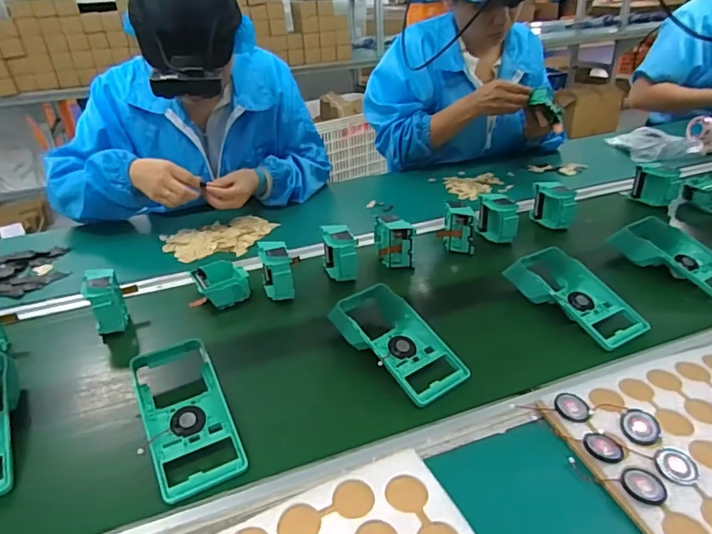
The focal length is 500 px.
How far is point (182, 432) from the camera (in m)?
0.503
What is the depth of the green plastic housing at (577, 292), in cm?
68.3
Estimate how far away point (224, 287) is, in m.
0.733
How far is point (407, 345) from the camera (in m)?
0.589
